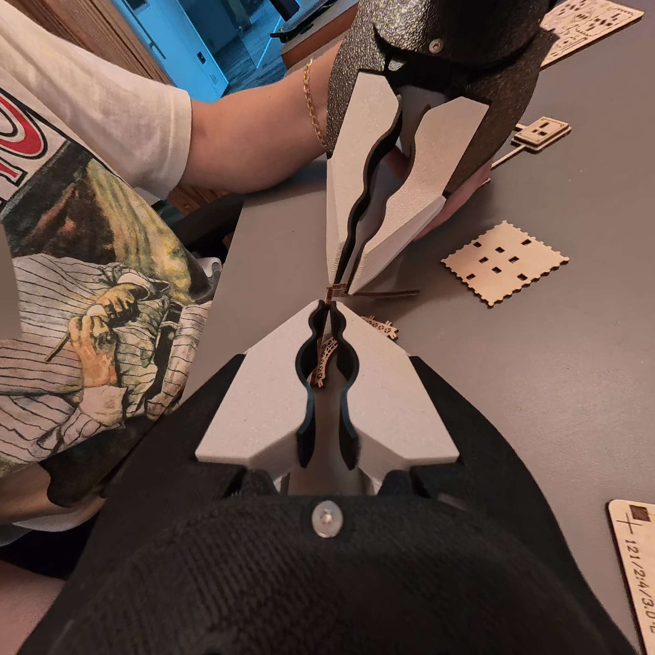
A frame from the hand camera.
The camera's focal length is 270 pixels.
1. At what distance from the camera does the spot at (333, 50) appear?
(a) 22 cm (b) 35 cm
a
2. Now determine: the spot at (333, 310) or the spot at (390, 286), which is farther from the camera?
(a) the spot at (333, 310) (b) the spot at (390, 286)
b
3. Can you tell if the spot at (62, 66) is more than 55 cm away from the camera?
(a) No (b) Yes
a
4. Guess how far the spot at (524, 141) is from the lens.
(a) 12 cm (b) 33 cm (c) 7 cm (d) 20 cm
d
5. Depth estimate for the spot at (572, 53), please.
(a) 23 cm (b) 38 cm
a
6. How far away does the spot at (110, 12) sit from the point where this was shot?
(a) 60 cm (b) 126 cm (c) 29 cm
a
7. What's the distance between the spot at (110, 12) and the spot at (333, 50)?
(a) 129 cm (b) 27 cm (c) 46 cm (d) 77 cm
d
